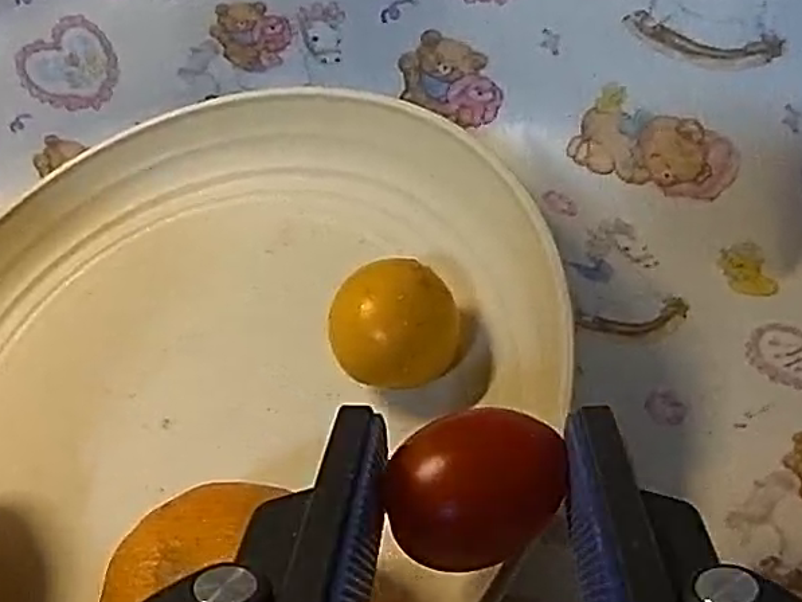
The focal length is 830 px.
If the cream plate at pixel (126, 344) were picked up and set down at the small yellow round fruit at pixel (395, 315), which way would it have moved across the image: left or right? Right
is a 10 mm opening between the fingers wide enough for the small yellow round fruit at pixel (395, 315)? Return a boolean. False
